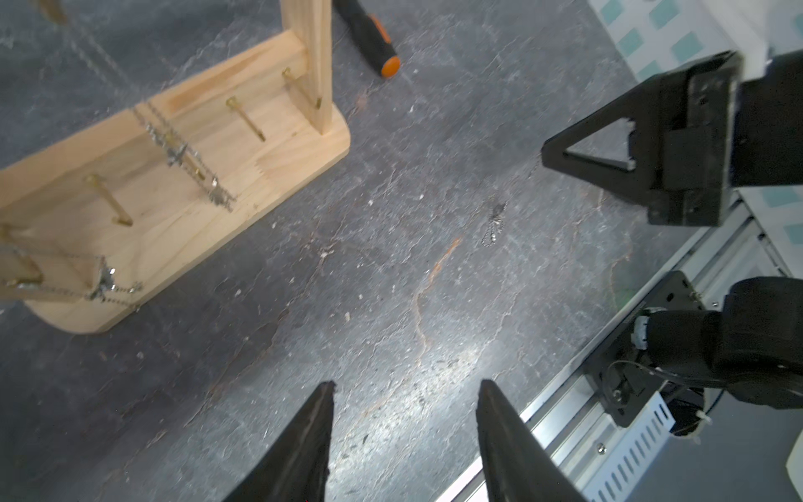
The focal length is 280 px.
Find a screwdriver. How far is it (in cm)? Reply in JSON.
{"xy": [369, 35], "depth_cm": 28.5}
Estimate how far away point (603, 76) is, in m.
0.416
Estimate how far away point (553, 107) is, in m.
0.372
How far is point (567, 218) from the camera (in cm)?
33.7
